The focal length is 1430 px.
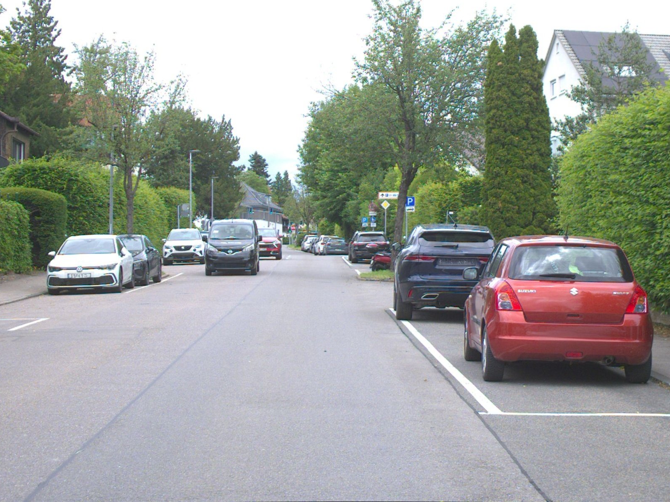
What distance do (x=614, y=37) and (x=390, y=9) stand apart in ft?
25.0

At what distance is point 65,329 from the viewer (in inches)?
848

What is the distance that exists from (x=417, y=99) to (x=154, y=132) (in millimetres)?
8879

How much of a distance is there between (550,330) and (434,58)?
3246 centimetres

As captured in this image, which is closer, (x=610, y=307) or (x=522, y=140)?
(x=610, y=307)

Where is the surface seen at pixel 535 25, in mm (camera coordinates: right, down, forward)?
(6011, -6704, 42838)

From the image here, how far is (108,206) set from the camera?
58551mm

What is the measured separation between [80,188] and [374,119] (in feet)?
50.1

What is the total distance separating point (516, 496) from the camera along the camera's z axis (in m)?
8.37

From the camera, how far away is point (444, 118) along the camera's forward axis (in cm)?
4798

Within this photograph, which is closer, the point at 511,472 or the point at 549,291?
the point at 511,472

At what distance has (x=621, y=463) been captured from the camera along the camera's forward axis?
380 inches

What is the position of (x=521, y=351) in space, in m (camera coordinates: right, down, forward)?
(1.82, 0.97, 14.00)

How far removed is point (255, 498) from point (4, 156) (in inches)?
2410

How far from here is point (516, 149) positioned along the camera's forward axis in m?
42.2

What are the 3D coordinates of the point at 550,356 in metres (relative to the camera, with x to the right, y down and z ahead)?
(2.11, 1.02, 13.97)

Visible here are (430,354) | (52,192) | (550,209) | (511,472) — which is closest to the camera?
(511,472)

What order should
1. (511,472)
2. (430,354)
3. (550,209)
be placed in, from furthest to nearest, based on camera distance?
(550,209) → (430,354) → (511,472)

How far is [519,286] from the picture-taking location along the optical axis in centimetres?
1431

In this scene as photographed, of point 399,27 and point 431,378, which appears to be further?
point 399,27

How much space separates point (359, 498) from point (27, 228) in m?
37.9

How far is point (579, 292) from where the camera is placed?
14.1m

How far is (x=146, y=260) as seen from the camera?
39.3m
